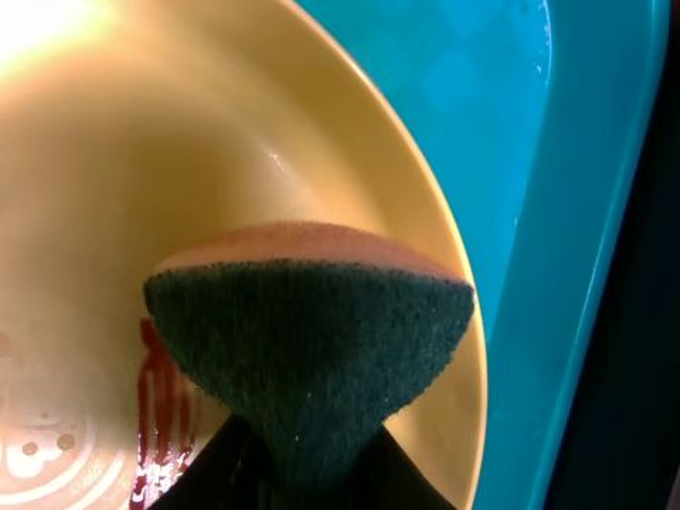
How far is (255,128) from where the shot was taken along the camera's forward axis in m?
0.092

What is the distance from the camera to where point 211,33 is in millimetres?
84

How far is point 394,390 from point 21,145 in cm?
8.2

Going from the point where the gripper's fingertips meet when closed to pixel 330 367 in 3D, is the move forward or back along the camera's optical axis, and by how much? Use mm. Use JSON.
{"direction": "back", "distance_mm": 24}

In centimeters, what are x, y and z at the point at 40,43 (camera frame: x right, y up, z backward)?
(-5.5, 3.9, -7.9)

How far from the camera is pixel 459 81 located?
0.335 ft

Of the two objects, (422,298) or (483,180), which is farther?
(483,180)

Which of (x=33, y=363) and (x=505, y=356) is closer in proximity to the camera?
(x=33, y=363)

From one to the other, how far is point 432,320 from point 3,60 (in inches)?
3.51

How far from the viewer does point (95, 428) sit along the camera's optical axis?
0.093 m

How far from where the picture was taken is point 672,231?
94 millimetres

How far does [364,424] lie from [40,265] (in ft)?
0.227

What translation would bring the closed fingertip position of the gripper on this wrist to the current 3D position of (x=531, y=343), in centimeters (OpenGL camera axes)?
(5.3, 1.4, -1.6)

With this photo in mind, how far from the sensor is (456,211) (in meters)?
0.107

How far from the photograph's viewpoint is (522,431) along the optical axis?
0.113 m

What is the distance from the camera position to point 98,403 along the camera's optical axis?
0.093 metres

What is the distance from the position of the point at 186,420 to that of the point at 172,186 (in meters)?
0.050

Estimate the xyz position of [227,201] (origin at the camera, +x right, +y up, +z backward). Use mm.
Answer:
(-23, 11, -93)

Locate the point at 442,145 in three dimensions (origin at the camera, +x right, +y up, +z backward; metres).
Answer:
(0.022, 0.024, -0.103)

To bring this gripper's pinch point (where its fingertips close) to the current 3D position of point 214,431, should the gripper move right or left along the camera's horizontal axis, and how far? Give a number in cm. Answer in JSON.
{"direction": "left", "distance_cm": 1.9}

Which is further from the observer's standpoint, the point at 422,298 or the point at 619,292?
the point at 619,292

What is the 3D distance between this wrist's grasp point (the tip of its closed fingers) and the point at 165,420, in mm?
30

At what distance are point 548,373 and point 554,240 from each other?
0.031 meters

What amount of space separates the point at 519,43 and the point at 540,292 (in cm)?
5.6

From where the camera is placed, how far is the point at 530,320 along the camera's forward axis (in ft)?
0.364
